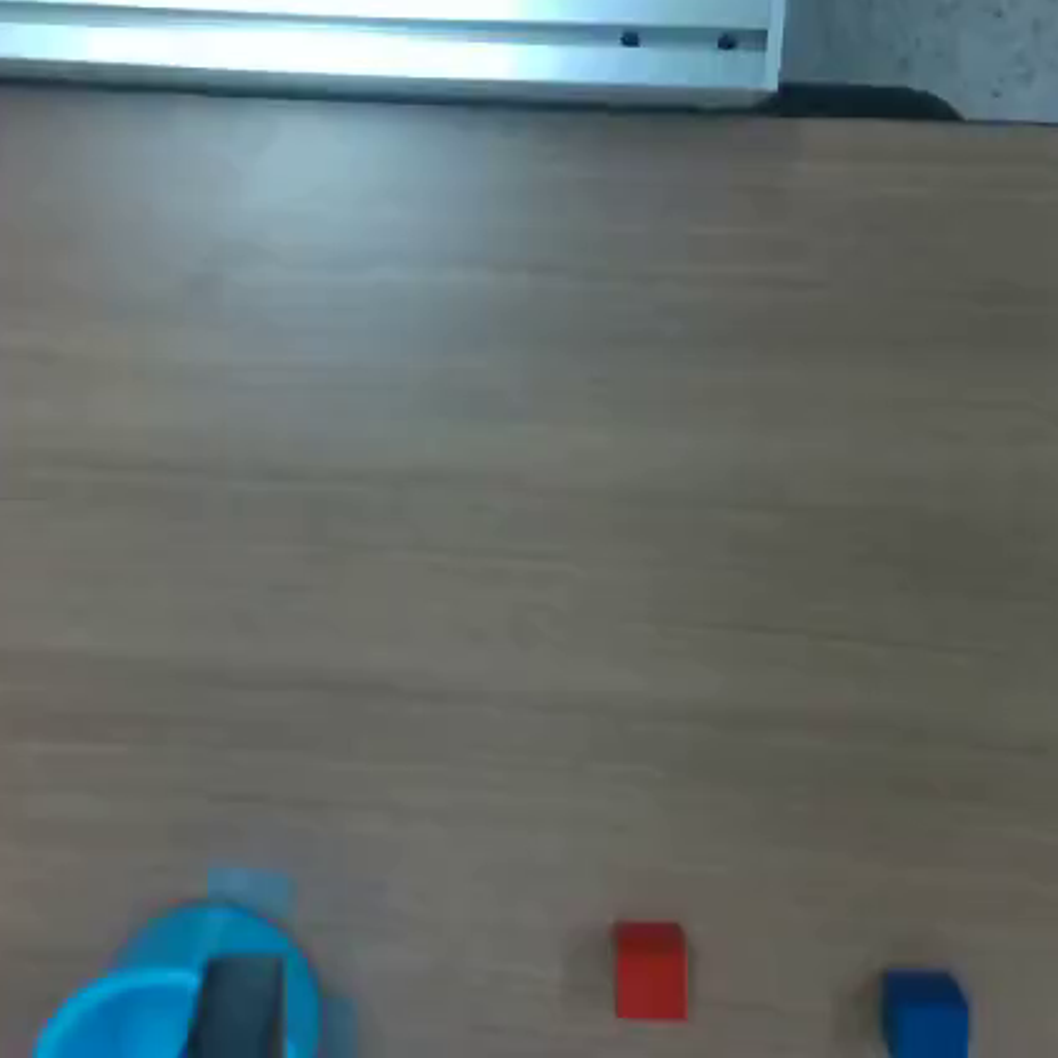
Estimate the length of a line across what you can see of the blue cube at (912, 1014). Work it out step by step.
Physical size ≈ 2.9 cm
Edge pixels: (881, 1014), (966, 1014)
Size in pixels = 966 − 881 = 85 px
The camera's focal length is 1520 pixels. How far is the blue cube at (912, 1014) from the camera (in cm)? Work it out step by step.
Distance = focal length × physical size ÷ size in pixels = 1520 × 2.9 ÷ 85 = 51.9 cm
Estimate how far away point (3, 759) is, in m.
0.592
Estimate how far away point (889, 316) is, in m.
0.536
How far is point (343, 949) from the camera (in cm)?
58.9
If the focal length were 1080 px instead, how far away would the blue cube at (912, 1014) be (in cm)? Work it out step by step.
Distance = focal length × physical size ÷ size in pixels = 1080 × 2.9 ÷ 85 = 36.8 cm
